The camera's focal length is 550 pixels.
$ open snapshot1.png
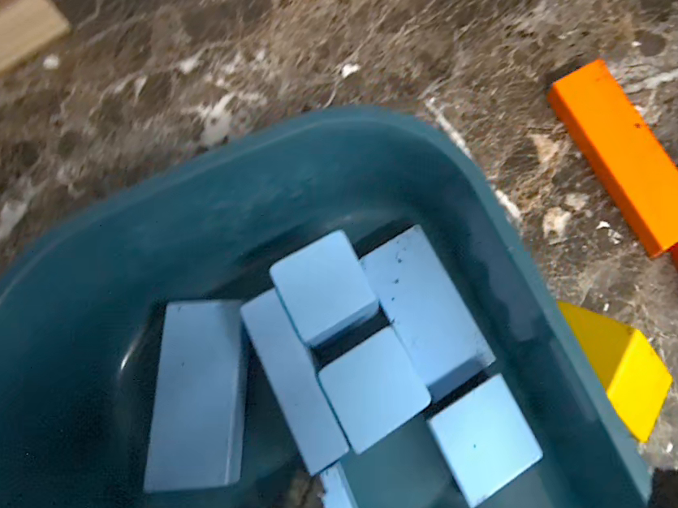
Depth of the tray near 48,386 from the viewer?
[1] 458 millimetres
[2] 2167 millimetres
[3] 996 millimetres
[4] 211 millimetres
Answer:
4
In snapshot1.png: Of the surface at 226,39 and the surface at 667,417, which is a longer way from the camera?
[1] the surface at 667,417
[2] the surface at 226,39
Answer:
2
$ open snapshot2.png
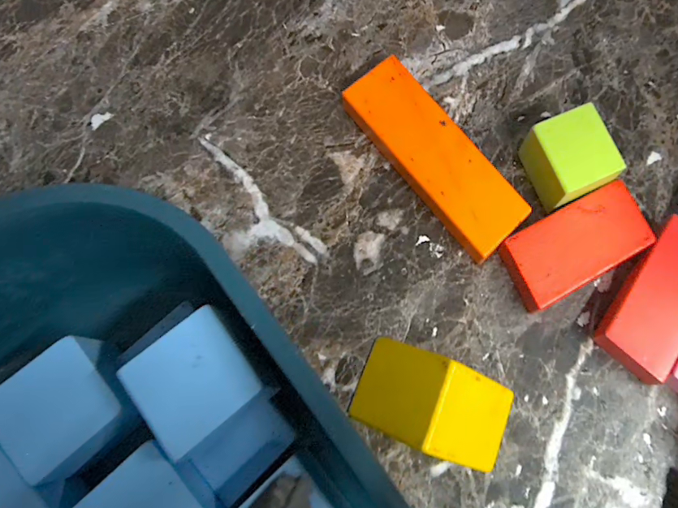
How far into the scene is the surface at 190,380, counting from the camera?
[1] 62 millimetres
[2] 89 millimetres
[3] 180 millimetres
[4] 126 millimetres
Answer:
3
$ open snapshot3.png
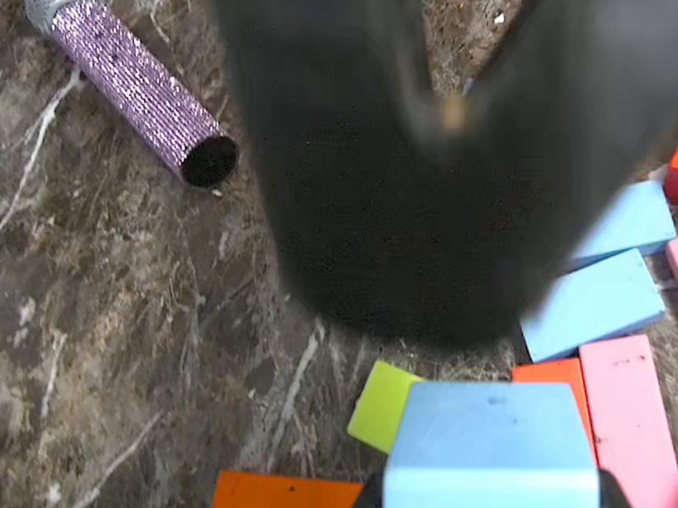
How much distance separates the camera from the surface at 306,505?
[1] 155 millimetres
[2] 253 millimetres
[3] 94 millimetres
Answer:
2
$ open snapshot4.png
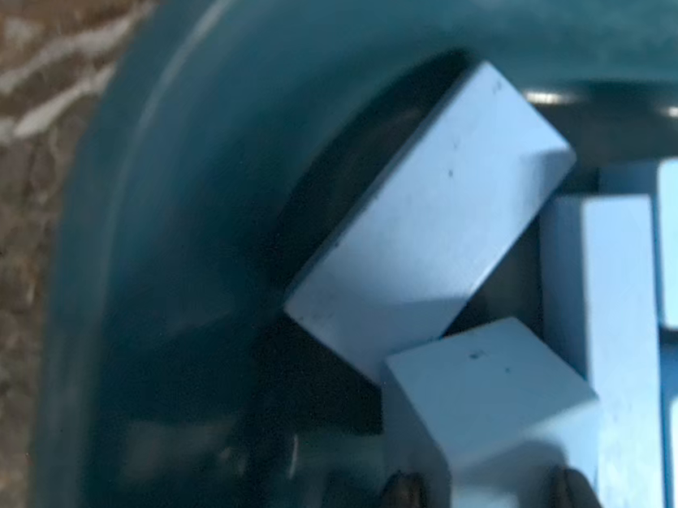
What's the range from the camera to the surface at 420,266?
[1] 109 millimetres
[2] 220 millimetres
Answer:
1
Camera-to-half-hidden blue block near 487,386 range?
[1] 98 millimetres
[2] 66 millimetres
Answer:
1
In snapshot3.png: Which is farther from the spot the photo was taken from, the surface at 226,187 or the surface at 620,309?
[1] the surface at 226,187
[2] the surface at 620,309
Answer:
1
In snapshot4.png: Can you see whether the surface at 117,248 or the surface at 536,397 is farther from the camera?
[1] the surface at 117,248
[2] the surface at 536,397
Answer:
2
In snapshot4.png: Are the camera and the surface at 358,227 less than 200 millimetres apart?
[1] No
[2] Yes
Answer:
2
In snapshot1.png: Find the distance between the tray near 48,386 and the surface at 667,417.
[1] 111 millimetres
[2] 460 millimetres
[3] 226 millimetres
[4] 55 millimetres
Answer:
3
